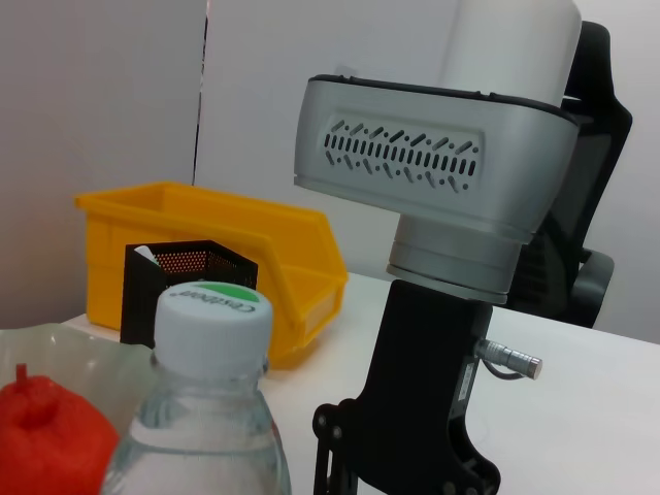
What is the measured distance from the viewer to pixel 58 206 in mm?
627

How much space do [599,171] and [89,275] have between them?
1387 mm

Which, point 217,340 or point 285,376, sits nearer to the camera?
point 217,340

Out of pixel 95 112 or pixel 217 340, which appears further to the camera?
pixel 95 112

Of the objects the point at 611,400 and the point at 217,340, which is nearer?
the point at 217,340

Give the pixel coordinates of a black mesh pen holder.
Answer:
(187, 279)

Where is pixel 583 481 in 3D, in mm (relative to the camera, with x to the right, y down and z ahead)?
(180, 160, 439)

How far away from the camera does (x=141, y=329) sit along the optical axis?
0.437 meters

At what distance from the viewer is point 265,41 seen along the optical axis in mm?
832

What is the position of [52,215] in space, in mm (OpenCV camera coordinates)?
(-265, -34, 620)

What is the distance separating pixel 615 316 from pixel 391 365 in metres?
2.075

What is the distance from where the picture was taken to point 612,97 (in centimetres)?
155.4

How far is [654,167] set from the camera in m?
1.865

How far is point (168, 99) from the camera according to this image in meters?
0.790

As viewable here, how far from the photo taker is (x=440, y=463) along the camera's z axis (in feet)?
0.805

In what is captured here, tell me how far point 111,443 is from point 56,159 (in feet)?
1.200

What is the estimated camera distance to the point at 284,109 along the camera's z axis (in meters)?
0.849

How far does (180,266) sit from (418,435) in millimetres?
285
